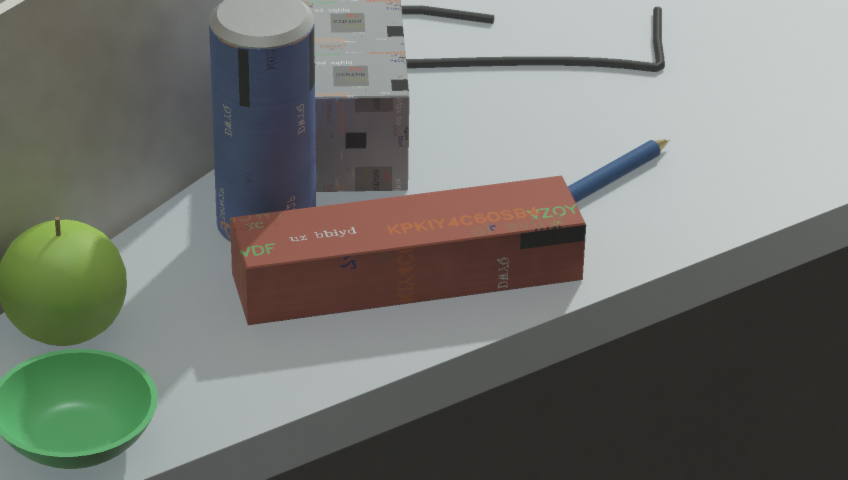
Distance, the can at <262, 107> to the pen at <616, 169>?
~0.22 meters
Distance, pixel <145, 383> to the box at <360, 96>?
~0.22 meters
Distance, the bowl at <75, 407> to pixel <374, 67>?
~0.27 meters
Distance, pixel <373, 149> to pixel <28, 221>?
~0.20 meters
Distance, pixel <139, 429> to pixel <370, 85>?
~0.26 meters
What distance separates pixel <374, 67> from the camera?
~1.43 meters
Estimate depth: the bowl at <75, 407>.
~1.28 meters
